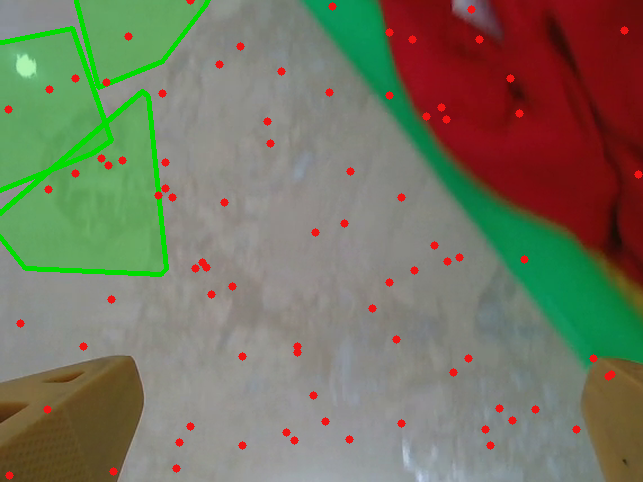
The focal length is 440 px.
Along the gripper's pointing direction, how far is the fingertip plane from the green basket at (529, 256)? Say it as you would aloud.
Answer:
one inch
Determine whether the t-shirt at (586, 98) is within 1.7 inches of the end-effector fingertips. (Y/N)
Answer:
N
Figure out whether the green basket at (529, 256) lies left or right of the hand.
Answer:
right
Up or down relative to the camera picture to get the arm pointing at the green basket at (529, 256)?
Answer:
up
